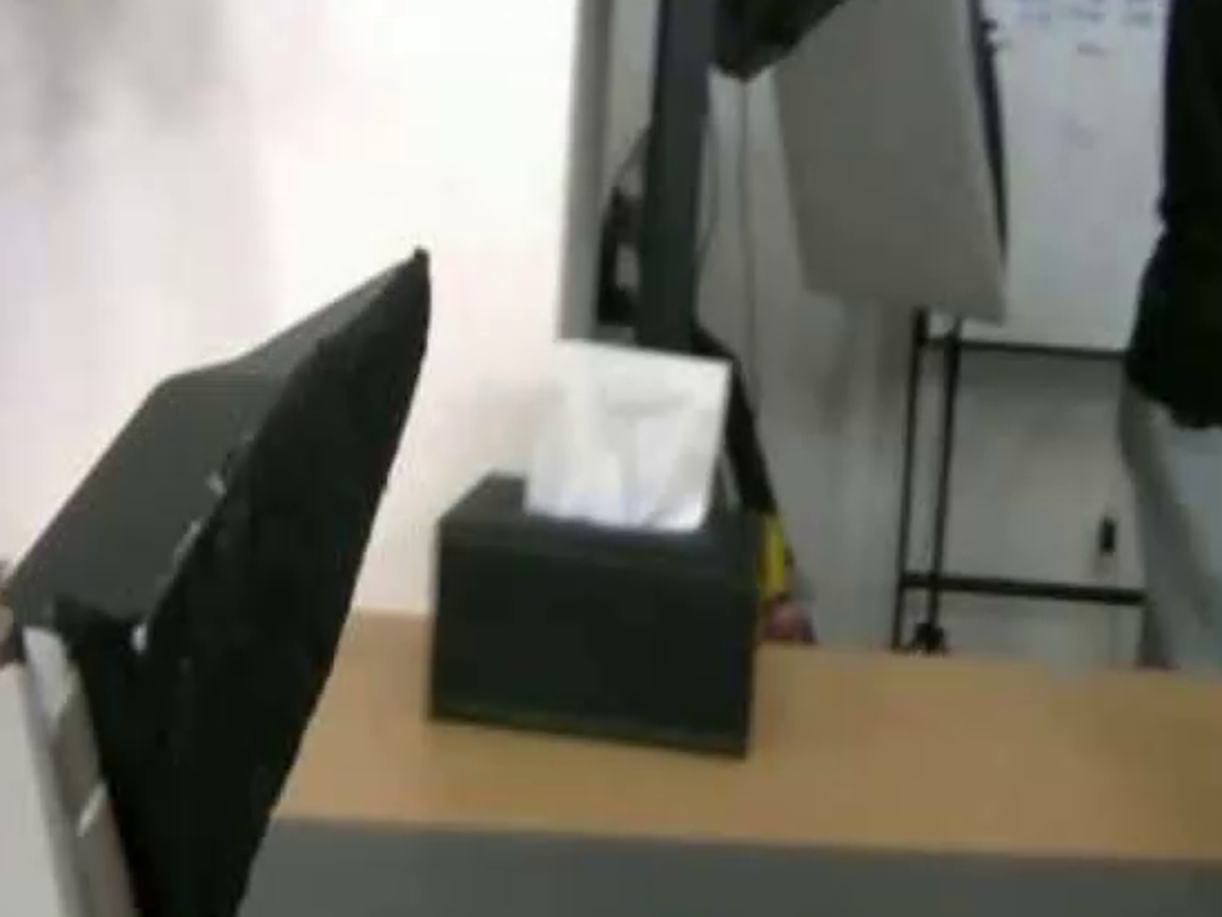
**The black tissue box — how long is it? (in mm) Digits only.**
195

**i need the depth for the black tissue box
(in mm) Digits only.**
653

